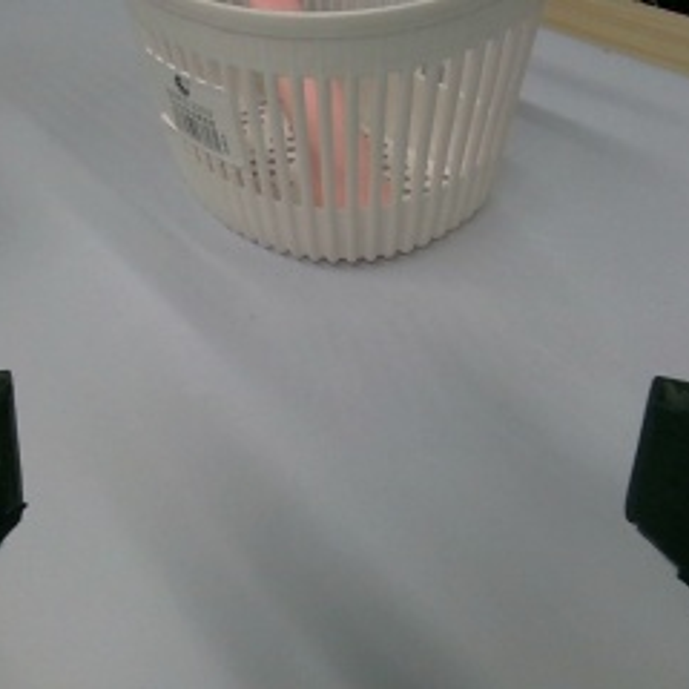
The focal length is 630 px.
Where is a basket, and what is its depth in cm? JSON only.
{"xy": [340, 99], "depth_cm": 19.1}
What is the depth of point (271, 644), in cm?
16.8
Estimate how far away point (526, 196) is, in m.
0.26
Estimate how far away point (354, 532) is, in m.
0.18
